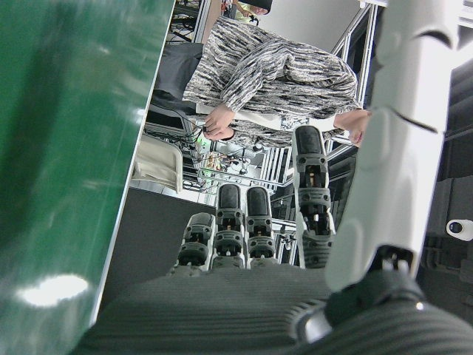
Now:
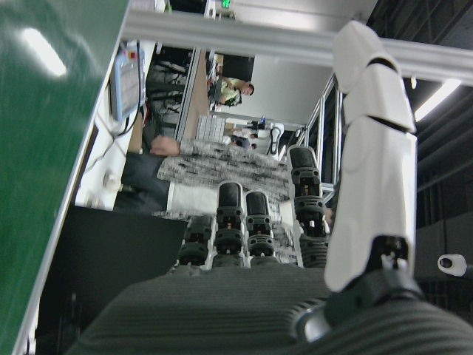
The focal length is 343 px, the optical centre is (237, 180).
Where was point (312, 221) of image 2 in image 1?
moved
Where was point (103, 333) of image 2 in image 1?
on the gripper
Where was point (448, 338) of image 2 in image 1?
on the gripper
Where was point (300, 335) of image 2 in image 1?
on the gripper
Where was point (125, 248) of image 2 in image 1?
[155, 238]
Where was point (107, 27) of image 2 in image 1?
out of view
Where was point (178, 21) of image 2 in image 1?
out of view
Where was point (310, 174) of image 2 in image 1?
moved
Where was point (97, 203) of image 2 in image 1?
hidden
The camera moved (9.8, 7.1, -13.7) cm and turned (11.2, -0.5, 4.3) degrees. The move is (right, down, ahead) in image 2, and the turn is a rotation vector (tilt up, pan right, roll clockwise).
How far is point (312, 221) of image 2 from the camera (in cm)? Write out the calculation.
Same point in image 1: it moved, so can't triangulate
Estimated depth ≈ 20.4 cm
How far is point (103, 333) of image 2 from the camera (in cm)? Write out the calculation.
Same point in image 1: it moves with the camera, so can't triangulate
Estimated depth ≈ 10.2 cm
